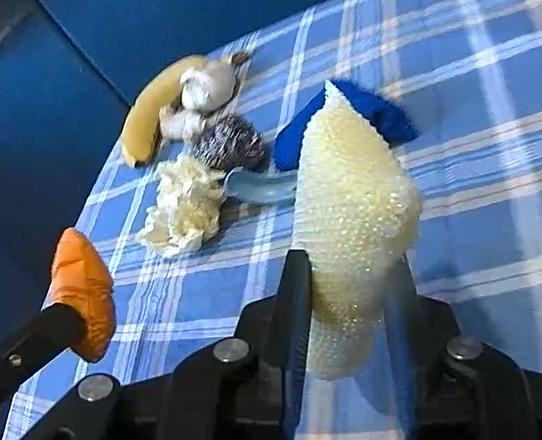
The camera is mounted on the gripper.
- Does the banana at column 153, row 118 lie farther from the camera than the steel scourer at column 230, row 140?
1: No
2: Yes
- 2: Yes
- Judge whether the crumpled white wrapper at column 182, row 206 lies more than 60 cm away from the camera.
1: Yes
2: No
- 2: No
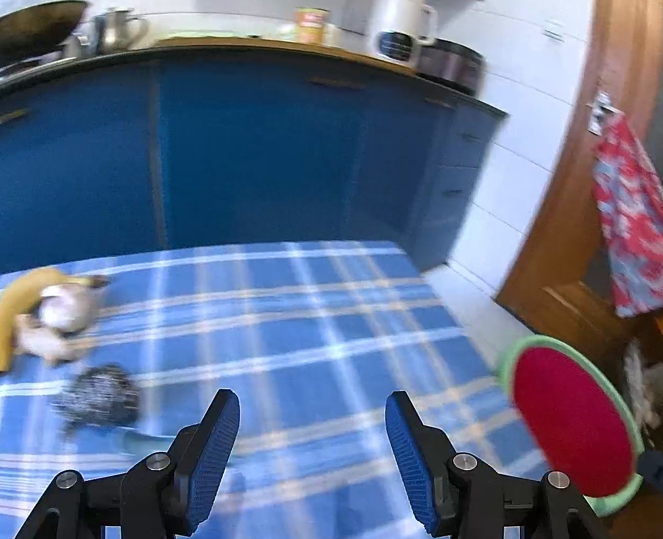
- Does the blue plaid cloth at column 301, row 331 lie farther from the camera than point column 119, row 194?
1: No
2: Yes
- 1: No
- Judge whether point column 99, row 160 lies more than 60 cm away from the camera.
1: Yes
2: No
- 2: No
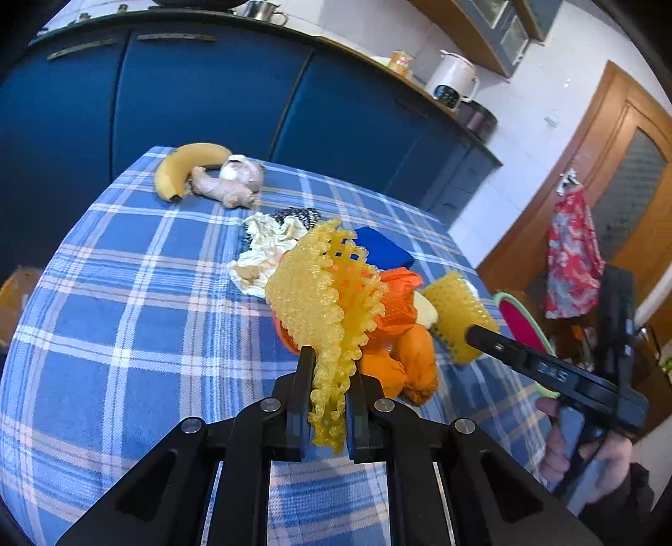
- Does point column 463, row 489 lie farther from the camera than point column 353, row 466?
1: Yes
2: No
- 2: No
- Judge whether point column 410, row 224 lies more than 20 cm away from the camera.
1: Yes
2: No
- 1: Yes
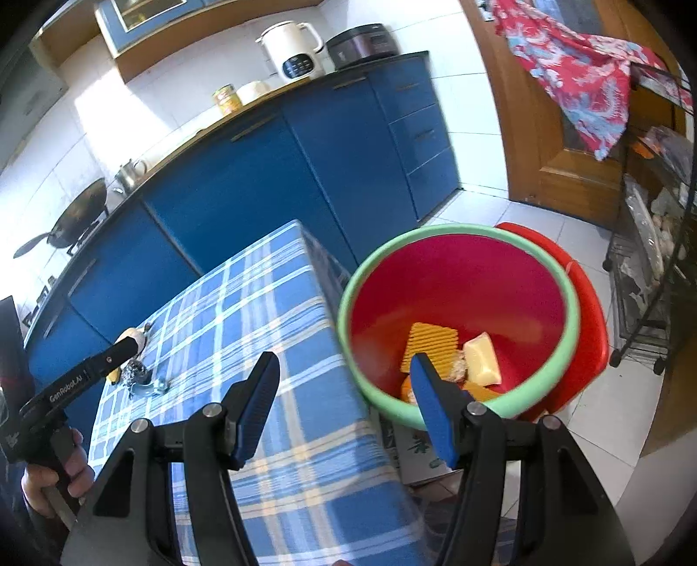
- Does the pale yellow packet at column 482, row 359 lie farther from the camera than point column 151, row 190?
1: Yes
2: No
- 2: No
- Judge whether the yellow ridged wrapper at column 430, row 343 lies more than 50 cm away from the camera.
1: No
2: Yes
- 1: No
